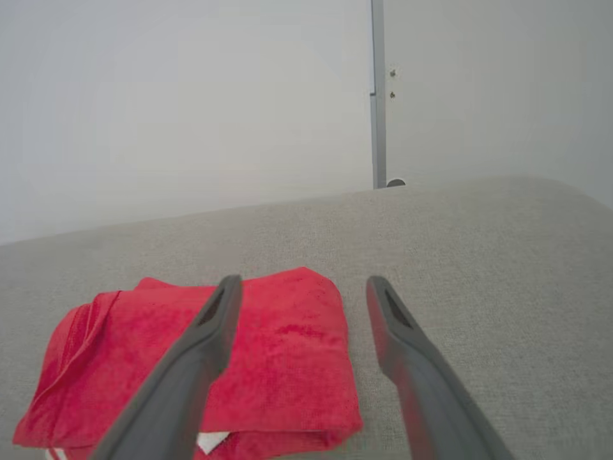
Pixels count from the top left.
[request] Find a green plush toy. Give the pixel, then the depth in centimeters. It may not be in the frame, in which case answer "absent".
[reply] absent
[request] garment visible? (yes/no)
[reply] Yes.
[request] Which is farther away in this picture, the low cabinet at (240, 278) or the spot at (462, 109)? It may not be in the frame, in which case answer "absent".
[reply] absent
